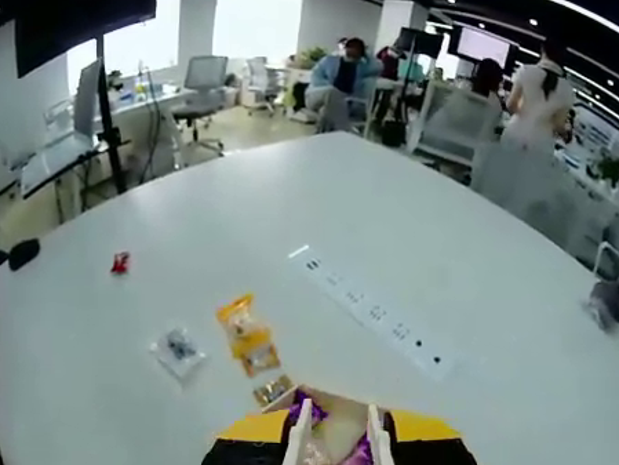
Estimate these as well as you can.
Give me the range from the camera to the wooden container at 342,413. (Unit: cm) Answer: about 25.3 centimeters
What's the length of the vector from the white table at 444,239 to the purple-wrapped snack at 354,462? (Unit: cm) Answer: about 46.3 centimeters
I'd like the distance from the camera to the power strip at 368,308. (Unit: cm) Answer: about 39.1 centimeters
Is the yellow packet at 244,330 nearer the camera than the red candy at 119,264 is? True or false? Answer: true
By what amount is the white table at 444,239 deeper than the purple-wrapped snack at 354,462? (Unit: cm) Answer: about 34.4 centimeters
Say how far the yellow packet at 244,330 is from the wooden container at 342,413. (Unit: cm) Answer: about 14.9 centimeters
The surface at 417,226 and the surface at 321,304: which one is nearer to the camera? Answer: the surface at 321,304
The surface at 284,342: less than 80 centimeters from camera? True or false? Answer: true
